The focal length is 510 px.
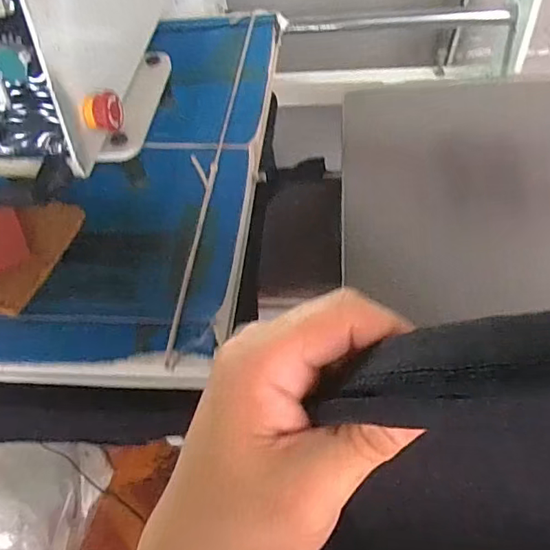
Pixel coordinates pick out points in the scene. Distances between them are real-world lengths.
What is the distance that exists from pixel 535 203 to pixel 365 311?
61.0 centimetres

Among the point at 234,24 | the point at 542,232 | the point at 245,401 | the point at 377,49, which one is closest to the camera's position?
the point at 245,401

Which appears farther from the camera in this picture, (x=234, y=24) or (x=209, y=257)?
(x=234, y=24)

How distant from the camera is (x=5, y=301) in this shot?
1.687 ft

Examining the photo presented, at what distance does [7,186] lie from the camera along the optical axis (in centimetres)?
48.2

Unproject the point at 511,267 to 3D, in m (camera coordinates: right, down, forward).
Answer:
(0.309, -0.010, 0.666)

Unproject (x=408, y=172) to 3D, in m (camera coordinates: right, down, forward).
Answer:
(0.198, -0.152, 0.748)

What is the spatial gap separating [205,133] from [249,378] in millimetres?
573

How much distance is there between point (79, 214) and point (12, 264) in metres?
0.085

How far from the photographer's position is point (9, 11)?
381mm

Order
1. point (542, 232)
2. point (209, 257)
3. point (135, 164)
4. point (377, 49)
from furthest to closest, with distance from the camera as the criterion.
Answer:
point (377, 49) > point (542, 232) > point (135, 164) > point (209, 257)

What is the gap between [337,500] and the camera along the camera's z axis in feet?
0.562

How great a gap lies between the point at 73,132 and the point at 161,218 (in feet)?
0.451

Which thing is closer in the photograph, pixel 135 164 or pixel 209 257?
pixel 209 257

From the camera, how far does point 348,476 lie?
170 mm

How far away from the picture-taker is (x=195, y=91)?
2.245 feet

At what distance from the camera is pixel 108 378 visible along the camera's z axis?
18.38 inches

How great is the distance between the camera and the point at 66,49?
430 millimetres

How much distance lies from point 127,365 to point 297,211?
0.456 metres

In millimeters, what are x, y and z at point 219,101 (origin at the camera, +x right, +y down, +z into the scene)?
(-79, -250, 720)

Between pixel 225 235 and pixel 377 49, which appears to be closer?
pixel 225 235

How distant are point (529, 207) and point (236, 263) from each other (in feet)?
1.373

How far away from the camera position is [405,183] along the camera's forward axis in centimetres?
72.9
